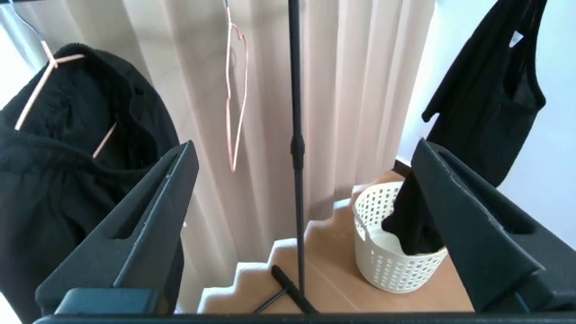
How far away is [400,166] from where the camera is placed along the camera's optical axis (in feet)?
5.70

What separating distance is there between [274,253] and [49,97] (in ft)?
3.87

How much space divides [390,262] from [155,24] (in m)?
1.02

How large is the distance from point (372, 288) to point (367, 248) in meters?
0.27

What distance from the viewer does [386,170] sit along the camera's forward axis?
5.653 ft

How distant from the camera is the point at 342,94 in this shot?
1.08m

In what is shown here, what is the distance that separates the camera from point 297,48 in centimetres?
53.6

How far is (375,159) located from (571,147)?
0.76m

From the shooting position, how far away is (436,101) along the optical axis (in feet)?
1.92

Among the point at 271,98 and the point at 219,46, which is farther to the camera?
the point at 271,98

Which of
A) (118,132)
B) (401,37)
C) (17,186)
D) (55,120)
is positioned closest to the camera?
(17,186)

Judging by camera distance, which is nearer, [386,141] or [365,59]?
[365,59]

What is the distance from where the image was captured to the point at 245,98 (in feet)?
2.68

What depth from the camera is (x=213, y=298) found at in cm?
125.3

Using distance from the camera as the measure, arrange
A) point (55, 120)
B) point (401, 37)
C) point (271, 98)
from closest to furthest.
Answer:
point (55, 120), point (271, 98), point (401, 37)

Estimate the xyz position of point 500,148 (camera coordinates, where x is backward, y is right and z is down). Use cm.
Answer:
(-53.6, 39.7, -2.3)

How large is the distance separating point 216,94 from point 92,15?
30.2 centimetres

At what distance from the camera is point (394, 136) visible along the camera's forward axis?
1544 millimetres

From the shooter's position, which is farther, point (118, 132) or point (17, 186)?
point (118, 132)

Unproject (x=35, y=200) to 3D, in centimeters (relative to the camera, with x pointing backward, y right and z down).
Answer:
(-34.2, -29.1, 4.5)

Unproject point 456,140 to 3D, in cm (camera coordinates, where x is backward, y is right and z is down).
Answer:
(-55.5, 32.7, -3.9)

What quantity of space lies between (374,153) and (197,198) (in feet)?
3.29

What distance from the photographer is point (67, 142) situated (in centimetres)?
40.5
